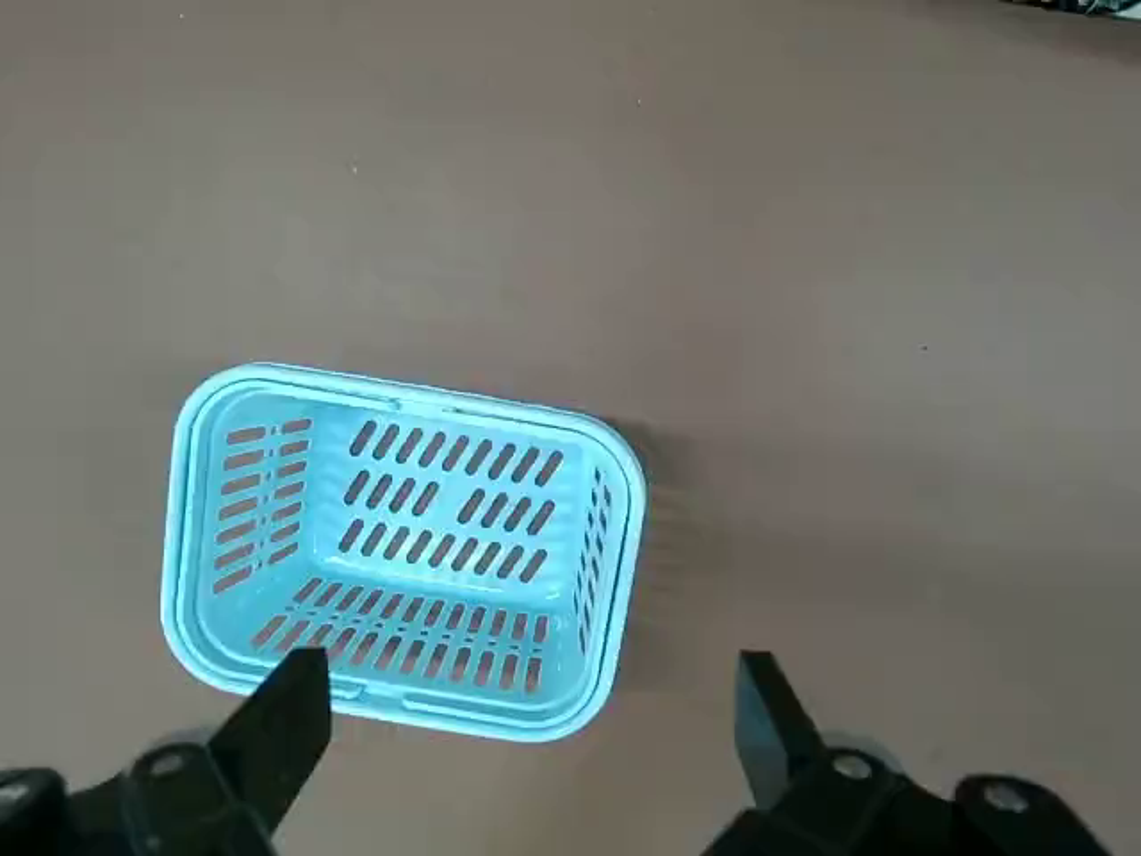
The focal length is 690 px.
What depth does the camera see the light blue basket located at (437, 535) at? about 65.1 cm
Planning a pinch grasp: is the light blue basket located at (437, 535) narrower than the 50 cm finger gap? Return a boolean. true
